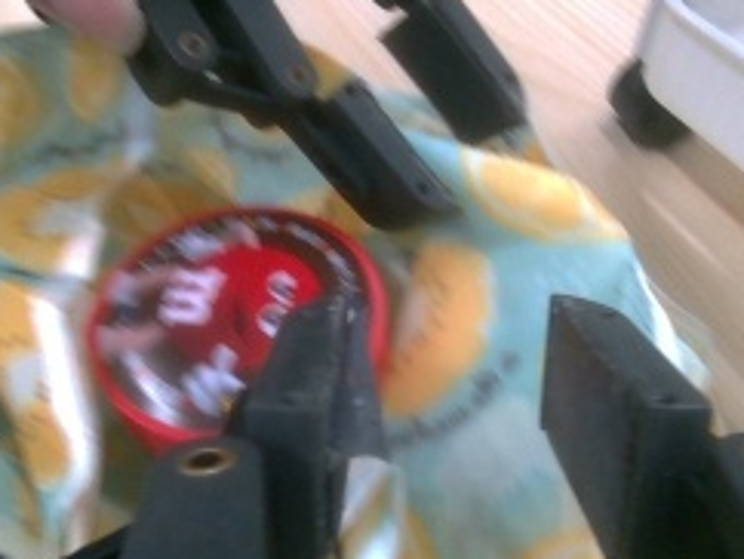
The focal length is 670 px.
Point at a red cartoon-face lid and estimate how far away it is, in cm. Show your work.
Location: (198, 296)
Opposite edges: (96, 375), (365, 253)
Size in pixels = √((365 - 96)² + (375 - 253)²) = 295 px
True size ≈ 6.3 cm
Depth = focal length · true size / size in pixels = 670 · 6.3 / 295 = 14.3 cm
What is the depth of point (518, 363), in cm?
14.1
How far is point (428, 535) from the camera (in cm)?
13.6
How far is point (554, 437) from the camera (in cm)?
9.6
